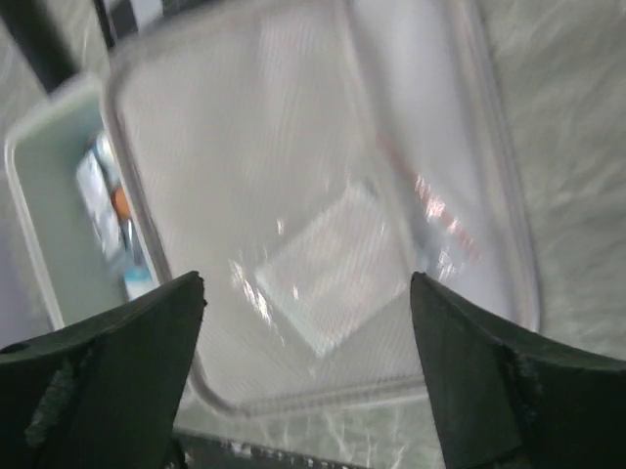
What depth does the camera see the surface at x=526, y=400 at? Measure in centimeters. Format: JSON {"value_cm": 6.4}
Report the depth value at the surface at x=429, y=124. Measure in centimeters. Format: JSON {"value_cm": 23.1}
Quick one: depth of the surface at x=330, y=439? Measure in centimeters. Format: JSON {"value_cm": 33.5}
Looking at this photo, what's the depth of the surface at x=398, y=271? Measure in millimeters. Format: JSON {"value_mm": 241}
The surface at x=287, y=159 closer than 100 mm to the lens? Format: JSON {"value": false}
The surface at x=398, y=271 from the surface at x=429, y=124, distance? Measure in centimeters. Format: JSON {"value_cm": 9.2}
